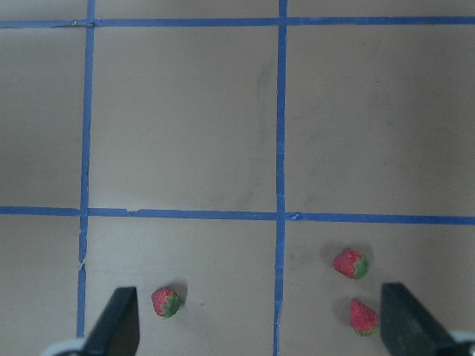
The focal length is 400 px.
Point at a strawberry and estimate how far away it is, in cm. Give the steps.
Location: (350, 263)
Edge pixels: (338, 255), (366, 272)
Span in pixels = sqrt((366 - 338)**2 + (272 - 255)**2) = 33 px
True span ~ 3.6 cm
Distance = focal length * true span / span in pixels = 400 * 3.6 / 33 = 43.6 cm
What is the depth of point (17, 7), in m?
0.510
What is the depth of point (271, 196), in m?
0.485
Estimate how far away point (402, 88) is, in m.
0.478
